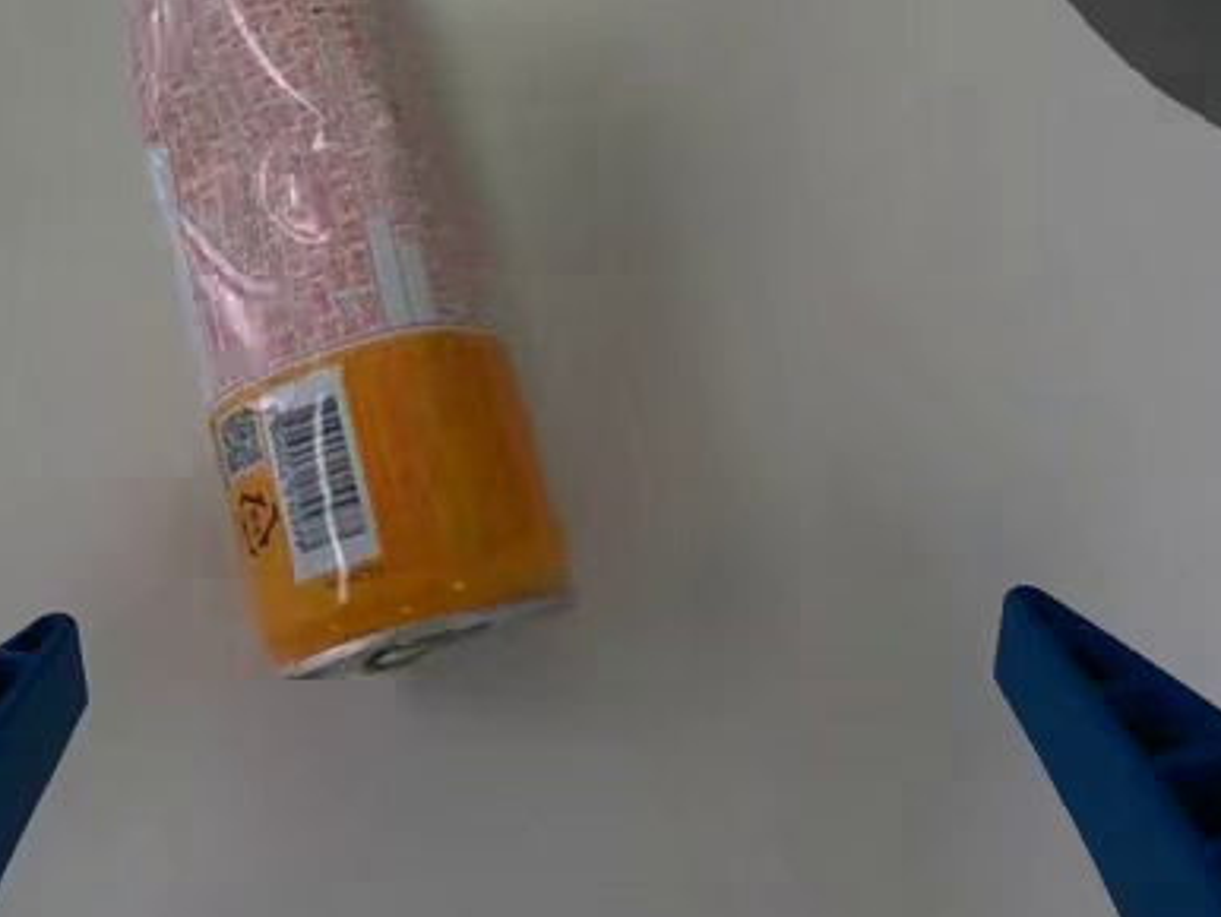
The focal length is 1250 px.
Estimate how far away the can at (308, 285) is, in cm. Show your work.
Real size ≈ 4.9 cm
Edge pixels: (195, 315), (480, 240)
Apparent size = √((480 - 195)² + (315 - 240)²) = 295 px
Distance = focal length · real size / apparent size = 1250 · 4.9 / 295 = 20.8 cm
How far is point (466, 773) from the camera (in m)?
0.22
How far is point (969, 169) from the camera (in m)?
0.26
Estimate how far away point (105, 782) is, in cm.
21.9
